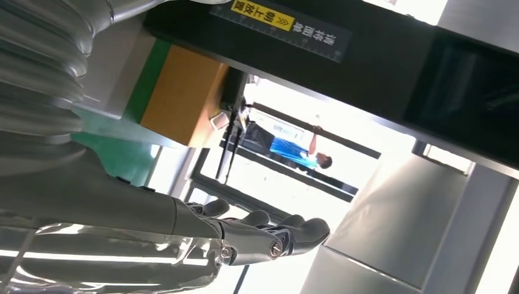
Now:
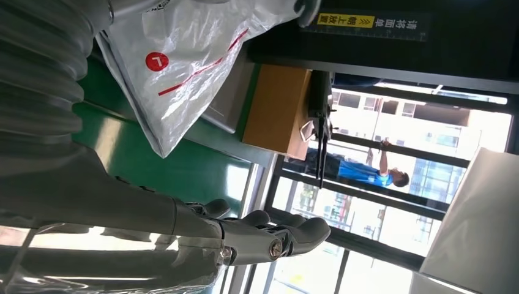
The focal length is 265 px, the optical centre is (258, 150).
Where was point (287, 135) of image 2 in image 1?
[191, 126]
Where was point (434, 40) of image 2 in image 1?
[348, 63]
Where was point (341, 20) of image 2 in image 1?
[258, 12]
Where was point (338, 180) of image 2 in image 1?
[270, 156]
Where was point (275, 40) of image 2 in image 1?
[179, 16]
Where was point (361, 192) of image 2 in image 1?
[289, 170]
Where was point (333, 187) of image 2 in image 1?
[265, 162]
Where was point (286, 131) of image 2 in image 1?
[191, 122]
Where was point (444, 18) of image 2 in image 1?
[362, 40]
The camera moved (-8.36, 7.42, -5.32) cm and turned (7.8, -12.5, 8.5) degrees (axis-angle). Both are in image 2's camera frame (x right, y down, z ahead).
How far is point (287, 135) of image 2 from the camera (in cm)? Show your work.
Same point in image 1: (191, 126)
Lens distortion: small
Without the rotation = (191, 126) rotated by (-7.8, 12.5, -8.5) degrees = (250, 168)
Parallax in x = 250 - 287 = -37 px
Pixels from centre = 250 - 258 = -8 px
Depth = (focal length * move right - pixels from centre * move ahead) / parallax = (265 * (-8.36) - (-8) * (-5.32)) / (-37) = (-2215.4 - 42.56) / (-37) = -2257.96 / (-37) = 61.0 cm
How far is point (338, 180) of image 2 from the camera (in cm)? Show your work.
Same point in image 1: (270, 156)
Lens distortion: small
Without the rotation = (270, 156) rotated by (-7.8, 12.5, -8.5) degrees = (333, 187)
Parallax in y = 187 - 180 = 7 px, too small to triangulate
Estimated depth ~ 327.2 cm
